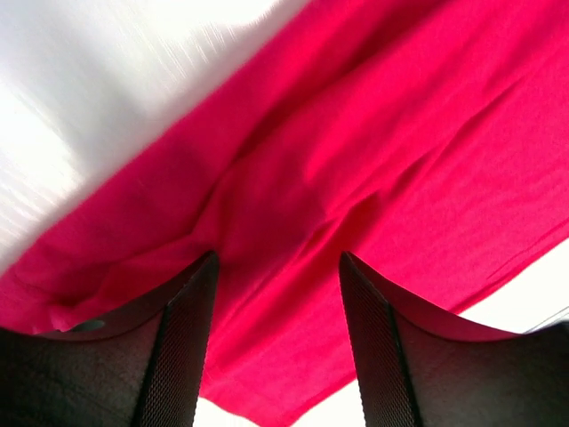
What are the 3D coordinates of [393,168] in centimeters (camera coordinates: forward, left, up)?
(14.5, -4.5, 1.9)

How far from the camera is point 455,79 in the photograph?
0.128 meters

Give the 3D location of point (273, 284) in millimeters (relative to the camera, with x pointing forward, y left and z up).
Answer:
(171, 6, -34)

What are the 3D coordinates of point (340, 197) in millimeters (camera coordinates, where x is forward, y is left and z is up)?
(134, -21, 7)

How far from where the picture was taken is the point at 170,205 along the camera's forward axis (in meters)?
0.122

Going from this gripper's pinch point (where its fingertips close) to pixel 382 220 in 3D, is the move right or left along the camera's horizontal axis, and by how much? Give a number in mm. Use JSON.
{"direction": "right", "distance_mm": 50}

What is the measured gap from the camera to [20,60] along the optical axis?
91 millimetres

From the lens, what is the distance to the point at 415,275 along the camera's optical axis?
0.747ft

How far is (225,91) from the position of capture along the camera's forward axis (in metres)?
0.108

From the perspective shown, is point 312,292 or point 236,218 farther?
point 312,292

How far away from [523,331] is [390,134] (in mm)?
379

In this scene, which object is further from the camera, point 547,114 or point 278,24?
point 547,114

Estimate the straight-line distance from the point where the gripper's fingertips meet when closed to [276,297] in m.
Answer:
0.041

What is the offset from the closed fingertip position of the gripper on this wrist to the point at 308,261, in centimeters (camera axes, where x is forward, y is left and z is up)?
(2.4, -1.5, -0.4)

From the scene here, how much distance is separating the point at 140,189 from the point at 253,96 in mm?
48

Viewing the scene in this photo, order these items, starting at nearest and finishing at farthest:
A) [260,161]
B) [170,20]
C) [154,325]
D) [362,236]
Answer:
[154,325], [170,20], [260,161], [362,236]

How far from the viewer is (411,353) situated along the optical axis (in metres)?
0.065

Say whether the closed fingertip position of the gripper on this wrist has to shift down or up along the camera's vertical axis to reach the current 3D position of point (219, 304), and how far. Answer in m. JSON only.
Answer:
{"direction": "down", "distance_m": 0.020}

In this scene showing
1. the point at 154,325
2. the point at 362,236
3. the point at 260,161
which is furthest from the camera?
the point at 362,236

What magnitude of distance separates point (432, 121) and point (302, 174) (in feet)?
0.189

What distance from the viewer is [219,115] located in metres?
0.110

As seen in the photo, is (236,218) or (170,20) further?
(236,218)

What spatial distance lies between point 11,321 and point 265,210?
103 mm

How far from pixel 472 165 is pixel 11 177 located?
0.649 feet

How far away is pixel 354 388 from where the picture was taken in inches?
12.00

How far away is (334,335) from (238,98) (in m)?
0.179

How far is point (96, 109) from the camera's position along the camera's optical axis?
0.104 metres
